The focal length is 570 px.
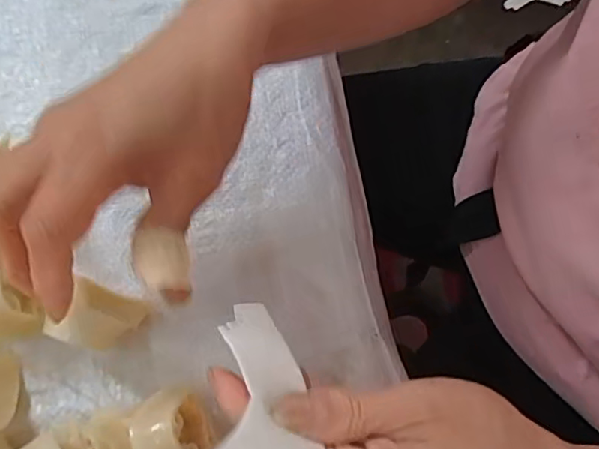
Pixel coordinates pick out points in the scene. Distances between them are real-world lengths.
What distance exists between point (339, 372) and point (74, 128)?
0.17 metres

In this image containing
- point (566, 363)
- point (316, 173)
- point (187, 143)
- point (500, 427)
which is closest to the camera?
point (500, 427)

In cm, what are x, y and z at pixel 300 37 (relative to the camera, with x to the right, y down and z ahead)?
(0.1, -8.2, 26.1)

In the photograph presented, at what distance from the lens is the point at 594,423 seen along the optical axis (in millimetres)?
369

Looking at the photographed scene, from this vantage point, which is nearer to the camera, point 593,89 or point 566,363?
point 593,89

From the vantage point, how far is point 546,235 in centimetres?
32.9

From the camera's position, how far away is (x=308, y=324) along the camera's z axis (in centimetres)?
30.9

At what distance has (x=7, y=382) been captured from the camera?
0.30 metres

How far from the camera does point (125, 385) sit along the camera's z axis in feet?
1.00

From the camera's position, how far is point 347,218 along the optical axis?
32.7cm

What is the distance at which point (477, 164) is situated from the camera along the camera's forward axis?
0.42 metres

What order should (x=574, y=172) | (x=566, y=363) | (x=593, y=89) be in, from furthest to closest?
(x=566, y=363)
(x=574, y=172)
(x=593, y=89)

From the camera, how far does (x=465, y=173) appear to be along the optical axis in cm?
43.2

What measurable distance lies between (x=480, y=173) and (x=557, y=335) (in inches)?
5.06

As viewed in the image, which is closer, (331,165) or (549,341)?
(331,165)

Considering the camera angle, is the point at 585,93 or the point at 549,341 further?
the point at 549,341

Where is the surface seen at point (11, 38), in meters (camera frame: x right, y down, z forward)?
(-0.175, -0.112, 0.372)

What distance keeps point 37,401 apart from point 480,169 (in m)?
0.33

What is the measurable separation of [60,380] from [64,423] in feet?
0.07

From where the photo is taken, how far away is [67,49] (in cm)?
36.8

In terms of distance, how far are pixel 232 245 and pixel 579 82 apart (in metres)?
0.20

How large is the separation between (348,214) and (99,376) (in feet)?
0.53

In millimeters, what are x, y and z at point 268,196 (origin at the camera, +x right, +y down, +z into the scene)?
(-17, -15, 332)
